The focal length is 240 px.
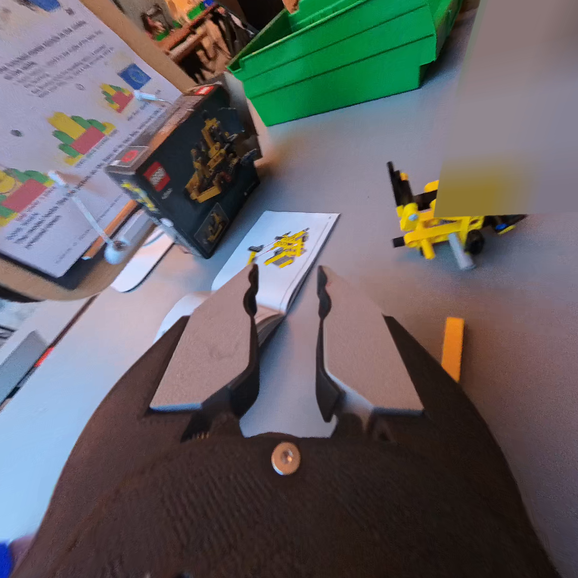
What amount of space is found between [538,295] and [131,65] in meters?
0.470

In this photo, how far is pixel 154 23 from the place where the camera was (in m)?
4.316

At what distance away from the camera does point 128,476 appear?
0.050 m

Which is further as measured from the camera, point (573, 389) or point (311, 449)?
point (573, 389)

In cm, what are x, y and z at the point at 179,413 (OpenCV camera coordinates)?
(-2.8, 3.2, 6.2)

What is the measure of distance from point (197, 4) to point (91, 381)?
582.9 centimetres

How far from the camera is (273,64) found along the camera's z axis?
35.3 cm

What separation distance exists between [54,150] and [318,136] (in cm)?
31.3

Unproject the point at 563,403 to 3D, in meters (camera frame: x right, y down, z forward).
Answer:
(0.129, 0.054, 0.114)

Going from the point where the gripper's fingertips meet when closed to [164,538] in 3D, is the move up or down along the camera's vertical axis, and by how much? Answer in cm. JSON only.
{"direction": "down", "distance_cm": 5.6}

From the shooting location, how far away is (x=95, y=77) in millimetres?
277

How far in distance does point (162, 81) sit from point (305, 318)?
36.7 cm

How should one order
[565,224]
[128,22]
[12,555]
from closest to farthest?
[565,224] < [12,555] < [128,22]

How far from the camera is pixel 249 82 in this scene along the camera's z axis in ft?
1.283

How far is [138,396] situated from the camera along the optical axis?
2.57 inches

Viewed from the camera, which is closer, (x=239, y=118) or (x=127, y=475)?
(x=127, y=475)

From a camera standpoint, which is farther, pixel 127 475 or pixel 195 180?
pixel 195 180

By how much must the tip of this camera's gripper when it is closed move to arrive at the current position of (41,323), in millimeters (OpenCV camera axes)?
(-412, 72, 252)

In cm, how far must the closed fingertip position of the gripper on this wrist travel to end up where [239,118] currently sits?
25.0

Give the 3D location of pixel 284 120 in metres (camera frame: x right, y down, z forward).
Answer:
(-0.008, -0.299, 0.430)

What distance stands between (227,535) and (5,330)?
2.691m

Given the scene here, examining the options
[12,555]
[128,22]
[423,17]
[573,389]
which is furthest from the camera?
[128,22]

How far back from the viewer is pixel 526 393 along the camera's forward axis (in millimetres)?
121

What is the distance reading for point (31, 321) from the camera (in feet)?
1.396

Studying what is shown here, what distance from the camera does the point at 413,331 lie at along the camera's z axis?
0.160m

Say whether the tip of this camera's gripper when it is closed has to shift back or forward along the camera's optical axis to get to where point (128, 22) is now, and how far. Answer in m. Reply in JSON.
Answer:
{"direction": "forward", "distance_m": 0.155}
